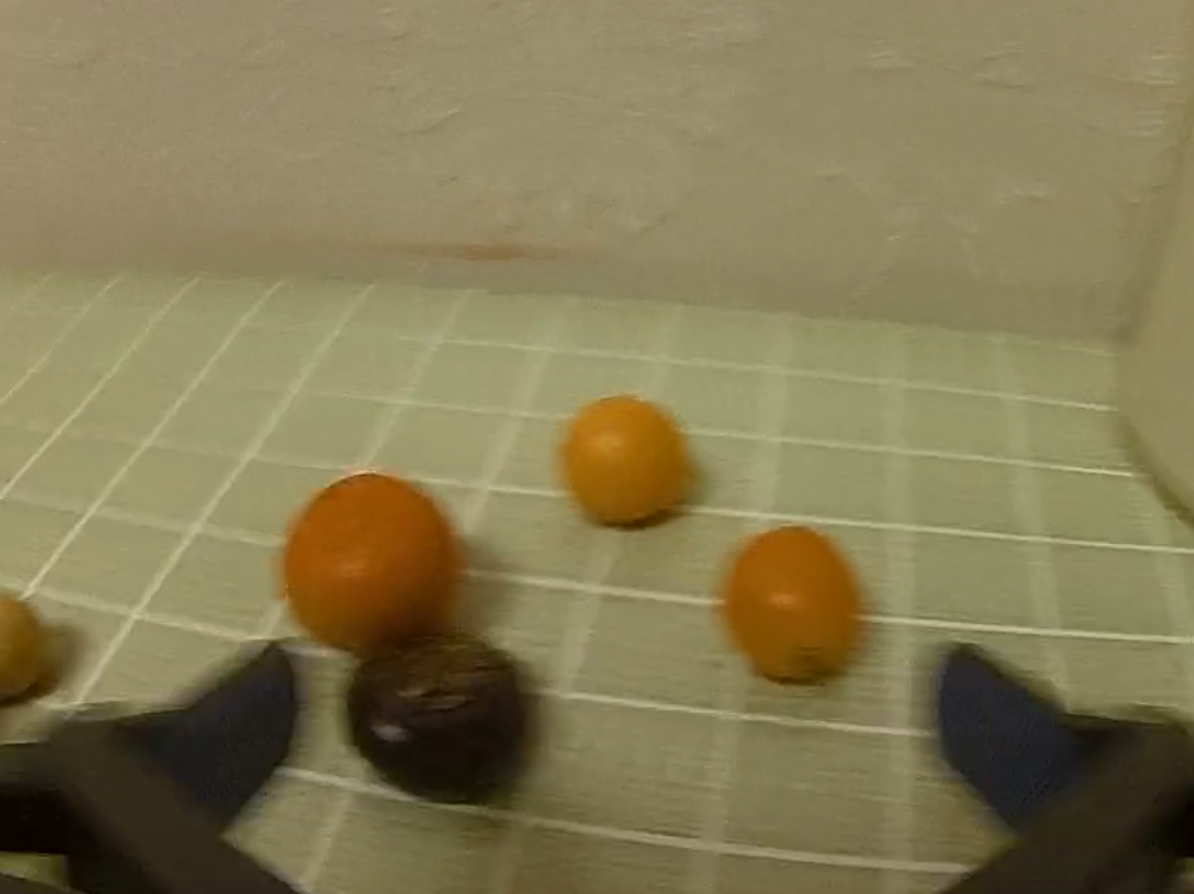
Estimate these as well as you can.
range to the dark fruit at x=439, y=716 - 0.199 meters.
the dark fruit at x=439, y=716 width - 0.036 meters.
